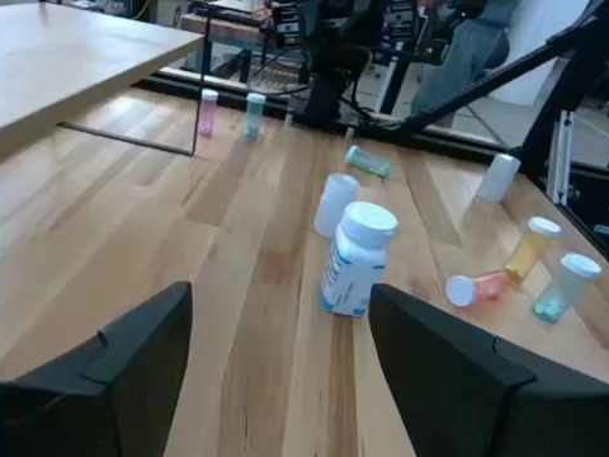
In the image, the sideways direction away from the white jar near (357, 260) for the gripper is left.
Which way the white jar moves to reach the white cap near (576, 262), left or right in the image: right.
